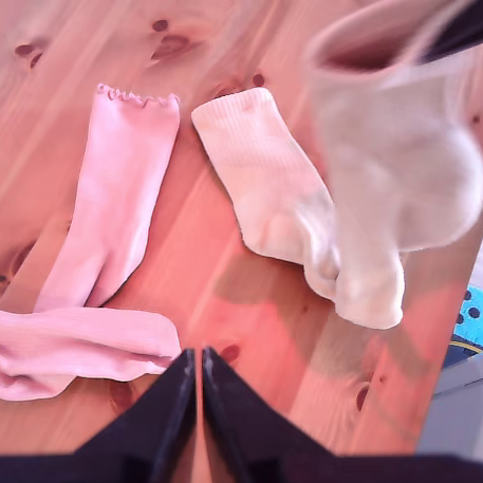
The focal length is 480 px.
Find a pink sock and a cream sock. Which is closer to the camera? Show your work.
Pink sock: pixel (131, 129), depth ≈ 40.9 cm
Cream sock: pixel (282, 203), depth ≈ 36.2 cm
Compare the depths: 36.2 < 40.9
Closer: cream sock
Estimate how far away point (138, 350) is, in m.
0.33
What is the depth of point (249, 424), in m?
0.09
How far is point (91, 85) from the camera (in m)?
0.43
